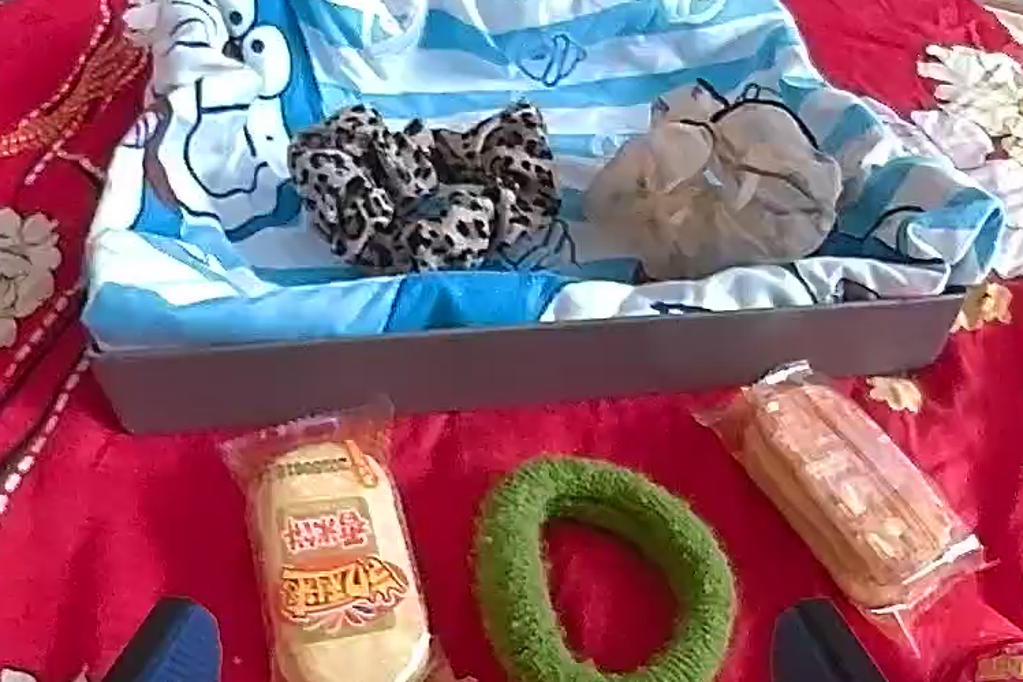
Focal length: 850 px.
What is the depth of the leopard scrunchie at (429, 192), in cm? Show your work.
Actual span ≈ 9.5 cm
Opposite edges: (297, 192), (556, 188)
Span in pixels = √((556 − 297)² + (192 − 188)²) = 259 px
Depth = focal length × actual span / span in pixels = 850 × 9.5 / 259 = 31.2 cm
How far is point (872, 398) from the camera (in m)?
0.280
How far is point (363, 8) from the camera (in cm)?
36.3
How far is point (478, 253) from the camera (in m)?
0.292
